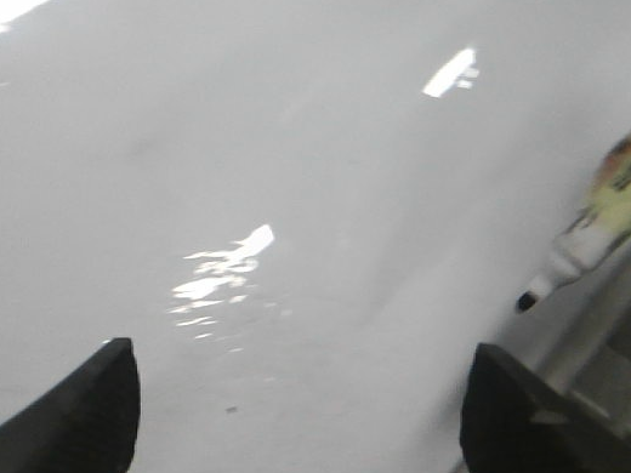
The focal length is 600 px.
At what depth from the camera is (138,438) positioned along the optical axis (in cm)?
22.7

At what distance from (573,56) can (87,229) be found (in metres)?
0.28

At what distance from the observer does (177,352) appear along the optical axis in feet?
0.77

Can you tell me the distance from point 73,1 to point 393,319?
19.0cm

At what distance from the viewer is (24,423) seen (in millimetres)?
80

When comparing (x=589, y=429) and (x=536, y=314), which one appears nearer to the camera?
(x=589, y=429)

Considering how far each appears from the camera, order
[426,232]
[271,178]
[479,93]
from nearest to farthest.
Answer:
[271,178] → [426,232] → [479,93]

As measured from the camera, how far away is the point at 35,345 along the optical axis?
0.713 ft

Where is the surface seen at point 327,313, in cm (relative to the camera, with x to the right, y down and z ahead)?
(0.5, 3.3, 26.0)

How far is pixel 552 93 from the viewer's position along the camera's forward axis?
0.33m

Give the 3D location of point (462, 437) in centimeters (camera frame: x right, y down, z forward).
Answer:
(2.7, 3.7, 11.5)

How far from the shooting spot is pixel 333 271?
0.26 m

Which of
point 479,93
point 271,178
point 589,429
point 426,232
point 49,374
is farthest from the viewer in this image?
point 479,93

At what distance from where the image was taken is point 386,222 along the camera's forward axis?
0.28 metres

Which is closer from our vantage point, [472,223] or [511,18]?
[472,223]

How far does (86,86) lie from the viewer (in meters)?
0.23

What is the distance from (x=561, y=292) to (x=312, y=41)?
0.18m

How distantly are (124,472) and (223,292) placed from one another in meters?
0.14

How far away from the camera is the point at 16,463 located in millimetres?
70

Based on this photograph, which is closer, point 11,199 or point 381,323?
point 11,199

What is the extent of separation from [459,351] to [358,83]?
0.442 ft

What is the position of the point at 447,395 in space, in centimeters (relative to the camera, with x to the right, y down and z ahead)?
(6.0, 7.2, 27.8)

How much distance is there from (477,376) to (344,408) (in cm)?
15.8
